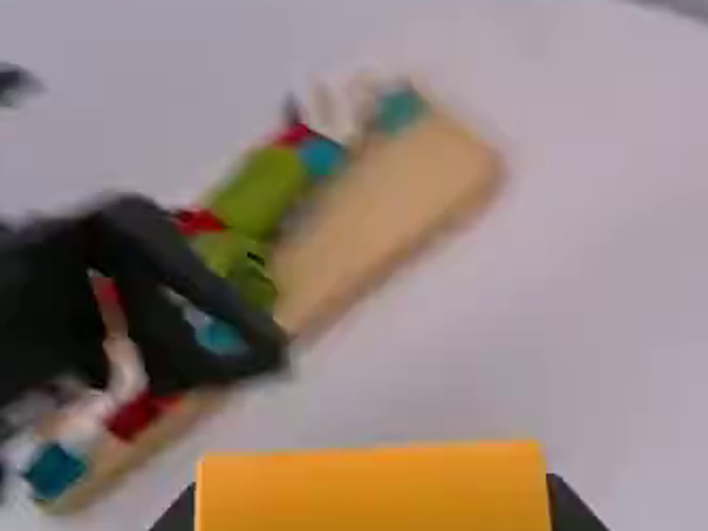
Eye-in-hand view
**What's the camera's distance to the point at (x=662, y=24)? Use meters. No need to be exact. Tell me briefly.**
Somewhere near 0.54 m.

**What's the length of the vector from the point at (x=587, y=146) to the point at (x=655, y=82)? Use meters. No need to be exact. Tell me briefly.**
~0.06 m

**Is the point at (x=581, y=178) farther from the camera than the point at (x=90, y=11), or is it the other way around? Tell me briefly.**
The point at (x=90, y=11), I'd say.

**So how far away from us is the point at (x=655, y=82) in this picture? Use meters. No need to be exact. Tell me briefly.**
Estimated at 0.50 m.

